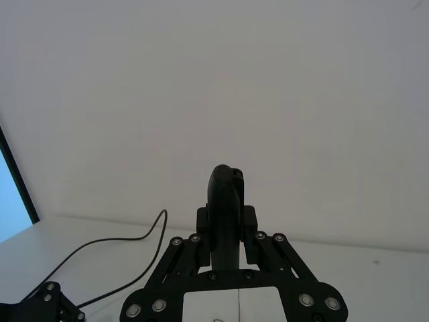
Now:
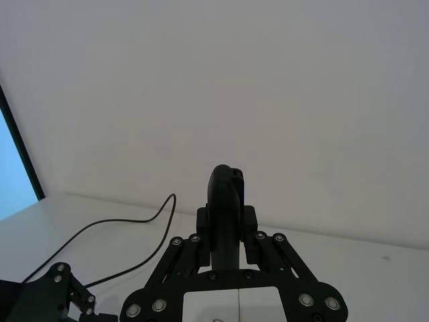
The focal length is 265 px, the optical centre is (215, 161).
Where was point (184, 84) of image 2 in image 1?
[169, 103]
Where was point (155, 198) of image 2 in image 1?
[148, 215]
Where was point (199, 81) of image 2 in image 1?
[183, 99]
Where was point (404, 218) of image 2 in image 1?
[390, 221]
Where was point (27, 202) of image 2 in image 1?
[22, 226]
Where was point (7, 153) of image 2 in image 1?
[1, 179]
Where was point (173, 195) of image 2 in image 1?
[164, 211]
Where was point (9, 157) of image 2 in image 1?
[3, 182]
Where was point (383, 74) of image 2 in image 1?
[356, 83]
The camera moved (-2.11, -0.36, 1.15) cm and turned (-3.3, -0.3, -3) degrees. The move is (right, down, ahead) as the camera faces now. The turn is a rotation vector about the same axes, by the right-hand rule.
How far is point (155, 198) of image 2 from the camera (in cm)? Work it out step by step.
Same point in image 1: (148, 215)
Lens distortion: small
Without the rotation = (148, 215) rotated by (3.3, 0.3, 3) degrees = (148, 196)
Disparity in x = 148 - 155 = -7 px, too small to triangulate
Depth ≈ 64.5 cm
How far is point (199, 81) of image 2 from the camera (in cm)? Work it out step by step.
Same point in image 1: (183, 99)
Lens distortion: small
Without the rotation = (183, 99) rotated by (3.3, 0.3, 3) degrees = (188, 81)
Disparity in x = 188 - 199 = -11 px
Pixels from centre = 188 - 215 = -27 px
Depth = (focal length × move right - pixels from centre × move ahead) / disparity = (265 × (-2.11) - (-27) × 1.15) / (-11) = (-559.15 - (-31.05)) / (-11) = -528.1 / (-11) = 48.0 cm
